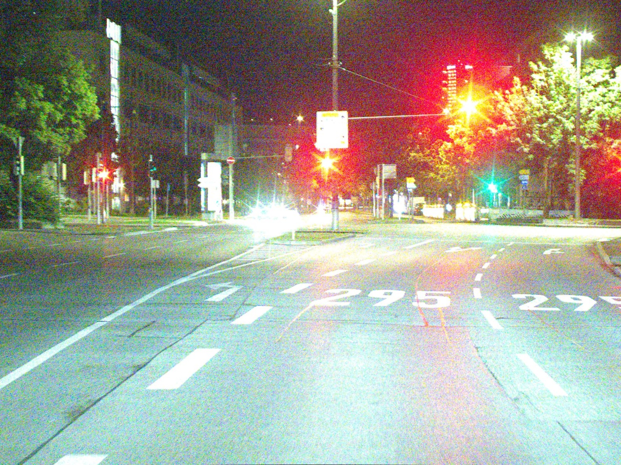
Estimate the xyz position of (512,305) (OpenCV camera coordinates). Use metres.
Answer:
(3.20, 1.15, 21.04)

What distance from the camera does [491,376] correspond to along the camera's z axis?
40.4 feet

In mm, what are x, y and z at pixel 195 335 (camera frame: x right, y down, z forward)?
(-1323, 1181, 15265)

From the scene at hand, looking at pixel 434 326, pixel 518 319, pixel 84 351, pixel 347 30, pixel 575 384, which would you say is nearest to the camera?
pixel 575 384

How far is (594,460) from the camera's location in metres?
8.15

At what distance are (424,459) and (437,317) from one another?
10549 mm

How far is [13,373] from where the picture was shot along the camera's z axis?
11.8m

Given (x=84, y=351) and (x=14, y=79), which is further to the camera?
(x=14, y=79)

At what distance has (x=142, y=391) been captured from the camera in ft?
35.3

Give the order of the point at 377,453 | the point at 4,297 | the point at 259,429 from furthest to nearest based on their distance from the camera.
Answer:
the point at 4,297
the point at 259,429
the point at 377,453

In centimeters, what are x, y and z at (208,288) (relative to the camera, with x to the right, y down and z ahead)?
(-177, 97, 2312)

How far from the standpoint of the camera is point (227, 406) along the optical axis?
10.3 m

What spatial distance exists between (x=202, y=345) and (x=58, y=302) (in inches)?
226

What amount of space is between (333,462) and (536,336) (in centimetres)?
839

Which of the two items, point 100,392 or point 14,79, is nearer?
point 100,392

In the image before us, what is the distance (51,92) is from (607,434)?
186 ft

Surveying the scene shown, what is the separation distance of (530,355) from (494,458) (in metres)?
5.96

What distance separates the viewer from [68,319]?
1701cm

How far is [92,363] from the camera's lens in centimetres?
1260

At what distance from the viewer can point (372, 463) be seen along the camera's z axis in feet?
26.2

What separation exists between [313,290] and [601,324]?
7079 millimetres

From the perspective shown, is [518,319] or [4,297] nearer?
[518,319]

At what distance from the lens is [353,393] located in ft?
35.6
